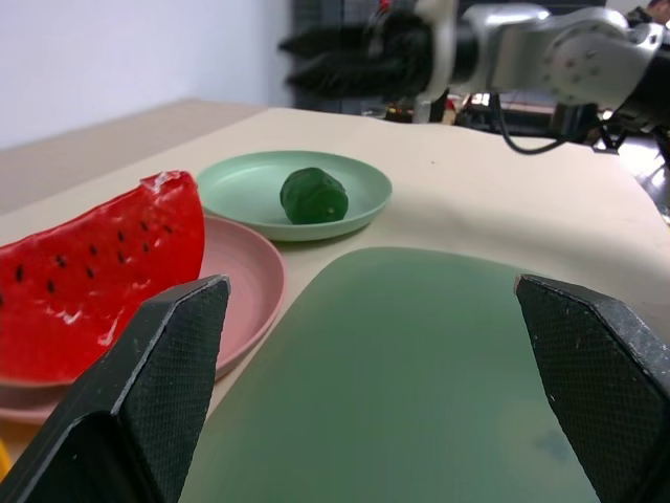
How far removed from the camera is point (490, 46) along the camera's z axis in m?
0.29

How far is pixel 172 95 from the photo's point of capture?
0.83m

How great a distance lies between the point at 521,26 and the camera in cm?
28.6

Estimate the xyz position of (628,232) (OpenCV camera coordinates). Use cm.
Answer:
(29.7, -2.2, 41.2)

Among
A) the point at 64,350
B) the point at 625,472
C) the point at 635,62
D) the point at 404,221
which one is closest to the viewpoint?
the point at 625,472

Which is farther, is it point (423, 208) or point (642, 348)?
point (423, 208)

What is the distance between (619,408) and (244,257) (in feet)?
0.89

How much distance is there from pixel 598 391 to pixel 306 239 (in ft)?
0.96

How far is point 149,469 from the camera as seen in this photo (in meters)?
0.06

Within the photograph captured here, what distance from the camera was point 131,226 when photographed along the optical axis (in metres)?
0.22

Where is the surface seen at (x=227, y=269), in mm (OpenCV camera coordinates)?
(-80, 12, 307)

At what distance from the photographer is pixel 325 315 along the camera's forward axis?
0.929 feet

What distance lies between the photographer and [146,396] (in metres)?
0.06

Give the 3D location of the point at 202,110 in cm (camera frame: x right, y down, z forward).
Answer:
(-26.3, -28.4, 81.5)

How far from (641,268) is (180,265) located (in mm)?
370

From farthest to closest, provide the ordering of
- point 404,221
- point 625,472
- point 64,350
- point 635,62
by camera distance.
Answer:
point 404,221 > point 635,62 > point 64,350 > point 625,472

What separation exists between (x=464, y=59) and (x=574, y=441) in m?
0.28

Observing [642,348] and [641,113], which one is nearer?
[642,348]

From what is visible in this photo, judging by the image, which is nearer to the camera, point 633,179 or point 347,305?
point 347,305

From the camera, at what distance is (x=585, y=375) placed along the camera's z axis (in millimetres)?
74

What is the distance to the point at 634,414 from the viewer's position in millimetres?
62

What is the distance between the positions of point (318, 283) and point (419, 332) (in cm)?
8.8

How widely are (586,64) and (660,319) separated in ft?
0.62
